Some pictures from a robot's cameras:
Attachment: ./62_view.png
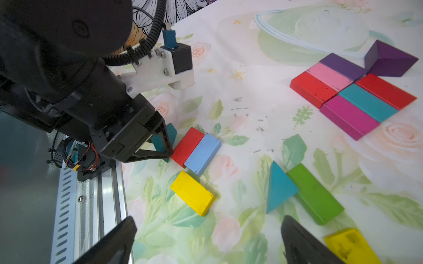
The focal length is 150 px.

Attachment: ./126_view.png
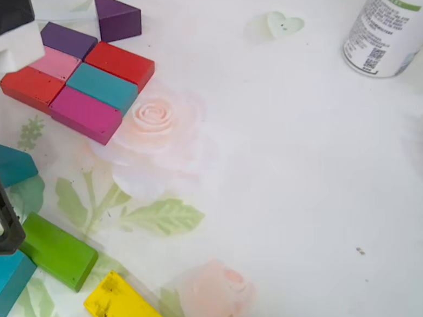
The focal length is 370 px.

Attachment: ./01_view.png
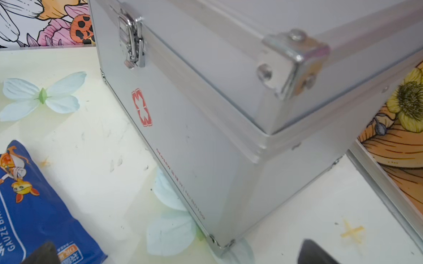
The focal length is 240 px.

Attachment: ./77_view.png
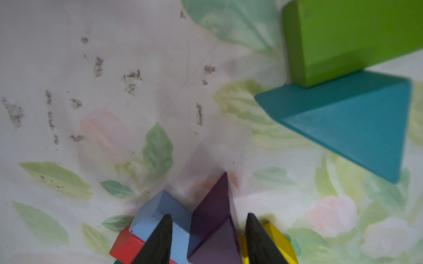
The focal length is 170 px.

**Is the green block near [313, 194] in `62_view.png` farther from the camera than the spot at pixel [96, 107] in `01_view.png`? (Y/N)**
N

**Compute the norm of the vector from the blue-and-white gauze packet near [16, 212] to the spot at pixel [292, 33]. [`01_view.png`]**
8.0 in

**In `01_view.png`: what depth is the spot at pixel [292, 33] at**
3.5 in

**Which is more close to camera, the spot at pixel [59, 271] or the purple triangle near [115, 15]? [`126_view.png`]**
the spot at pixel [59, 271]

